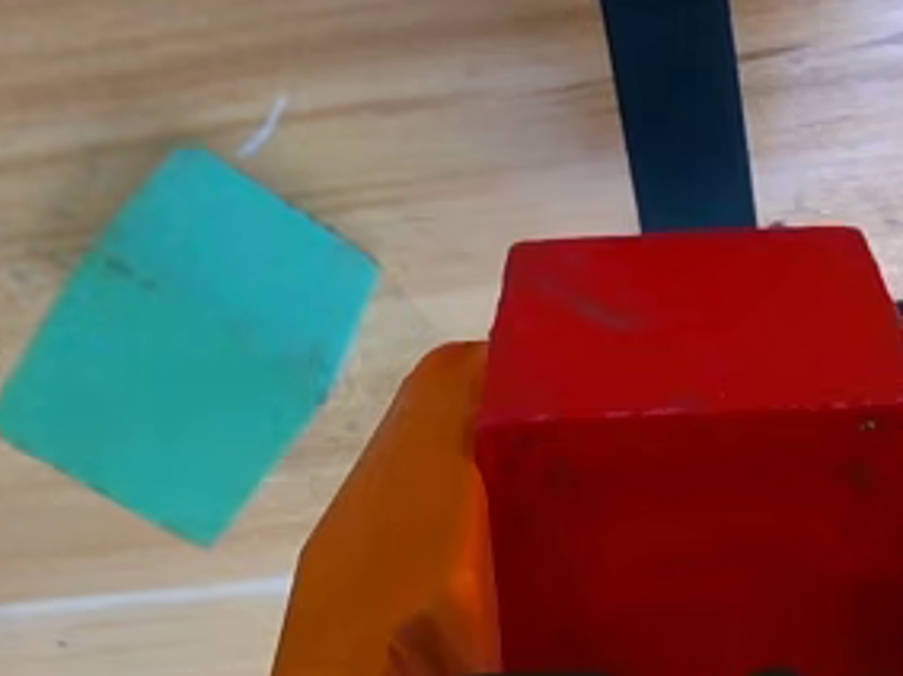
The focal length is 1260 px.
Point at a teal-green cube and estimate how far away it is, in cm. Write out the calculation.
Position in the image: (186, 352)
Endpoints: (99, 489), (284, 206)
Size in the image = √((284 − 99)² + (489 − 206)²) = 338 px
Actual size ≈ 5.4 cm
Depth = focal length × actual size / size in the image = 1260 × 5.4 / 338 = 20.1 cm
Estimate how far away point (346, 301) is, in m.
0.206
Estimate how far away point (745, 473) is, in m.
0.110
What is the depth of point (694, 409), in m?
0.108
